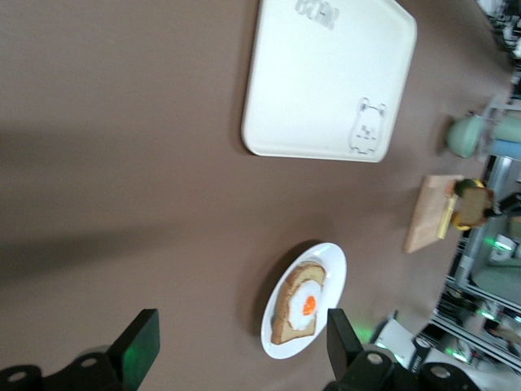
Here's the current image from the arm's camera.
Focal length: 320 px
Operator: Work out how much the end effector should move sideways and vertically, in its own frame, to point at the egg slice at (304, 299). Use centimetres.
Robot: 8.2 cm to the right, 14.6 cm down
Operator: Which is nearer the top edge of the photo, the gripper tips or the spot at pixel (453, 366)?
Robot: the gripper tips
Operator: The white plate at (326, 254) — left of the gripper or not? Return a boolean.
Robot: false
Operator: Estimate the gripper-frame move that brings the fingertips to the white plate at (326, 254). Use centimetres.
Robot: 12.5 cm to the right, 7.4 cm down, 40.3 cm forward
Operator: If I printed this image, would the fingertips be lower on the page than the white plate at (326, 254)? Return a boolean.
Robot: true
